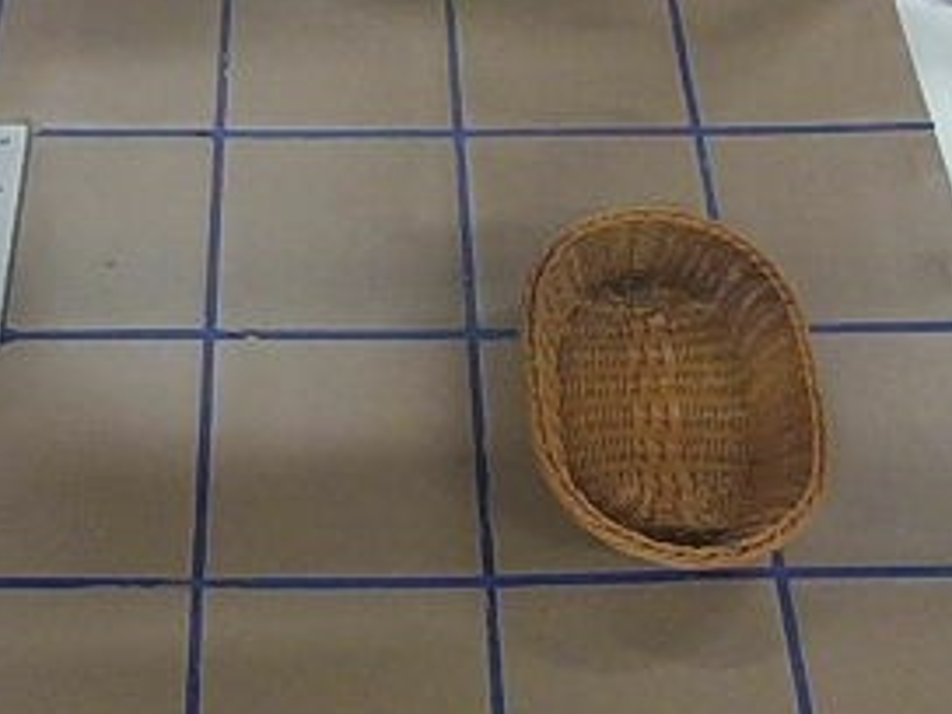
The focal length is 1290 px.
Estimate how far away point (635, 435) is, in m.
1.11
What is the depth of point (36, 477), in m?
1.12
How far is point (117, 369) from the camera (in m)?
1.17
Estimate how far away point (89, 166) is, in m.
1.28
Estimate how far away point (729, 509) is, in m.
1.08
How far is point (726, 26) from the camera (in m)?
1.37
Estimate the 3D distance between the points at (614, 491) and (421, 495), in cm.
16.1
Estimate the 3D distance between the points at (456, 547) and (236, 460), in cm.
20.4
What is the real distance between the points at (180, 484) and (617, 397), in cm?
38.7
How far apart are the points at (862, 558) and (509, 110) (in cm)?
55.5
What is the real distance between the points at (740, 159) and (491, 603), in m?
0.54
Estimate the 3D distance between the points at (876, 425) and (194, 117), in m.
0.71
